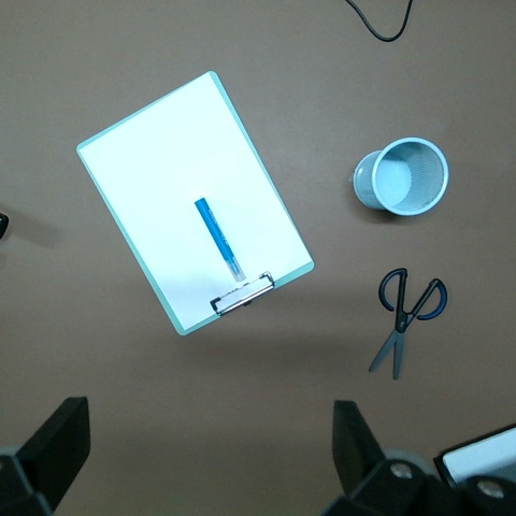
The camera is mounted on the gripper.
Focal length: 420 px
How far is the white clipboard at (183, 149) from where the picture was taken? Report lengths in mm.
~578 mm
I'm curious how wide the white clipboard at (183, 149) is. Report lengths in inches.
~8.7 in
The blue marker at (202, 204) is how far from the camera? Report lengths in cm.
~57.3 cm
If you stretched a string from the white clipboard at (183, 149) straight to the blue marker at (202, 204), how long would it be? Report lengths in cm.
~8.2 cm
